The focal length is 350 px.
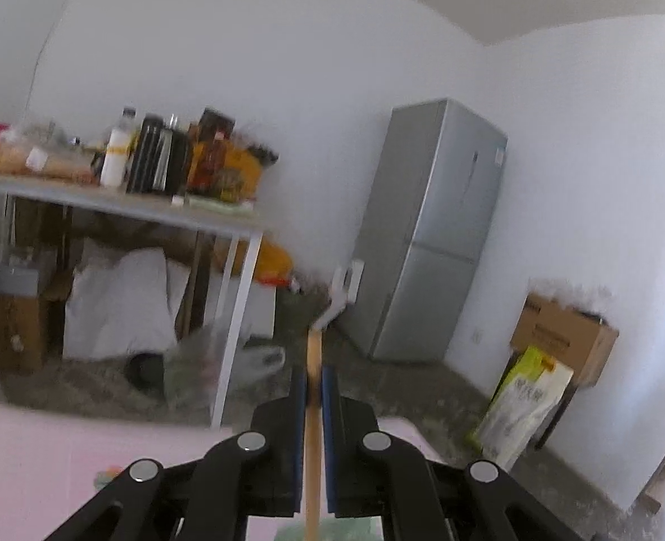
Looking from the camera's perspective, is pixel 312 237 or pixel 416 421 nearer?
pixel 416 421

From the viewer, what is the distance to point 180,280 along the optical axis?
1427 mm

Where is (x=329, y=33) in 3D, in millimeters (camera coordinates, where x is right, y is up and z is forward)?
(-2, 1641, 1984)

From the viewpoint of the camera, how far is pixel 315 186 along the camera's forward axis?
222.8 centimetres

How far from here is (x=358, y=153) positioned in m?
2.280

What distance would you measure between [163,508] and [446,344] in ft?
7.825

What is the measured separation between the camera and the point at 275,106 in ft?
6.528

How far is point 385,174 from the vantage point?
87.67 inches

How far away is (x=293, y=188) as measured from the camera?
2.176 m

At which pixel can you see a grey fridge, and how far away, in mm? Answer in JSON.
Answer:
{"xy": [431, 225], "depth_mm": 1921}

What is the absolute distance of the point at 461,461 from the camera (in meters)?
1.235

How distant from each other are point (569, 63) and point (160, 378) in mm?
2985

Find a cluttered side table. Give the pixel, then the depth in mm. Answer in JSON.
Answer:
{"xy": [116, 197], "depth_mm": 767}

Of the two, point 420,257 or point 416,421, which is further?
point 420,257

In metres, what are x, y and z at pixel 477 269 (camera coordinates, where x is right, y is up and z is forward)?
(0.990, 0.015, 2.217)

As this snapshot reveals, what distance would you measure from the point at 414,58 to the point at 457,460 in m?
2.629

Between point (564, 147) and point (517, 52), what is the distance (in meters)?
1.034

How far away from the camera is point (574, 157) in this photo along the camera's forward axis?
162.6cm

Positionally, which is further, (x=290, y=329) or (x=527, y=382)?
(x=290, y=329)
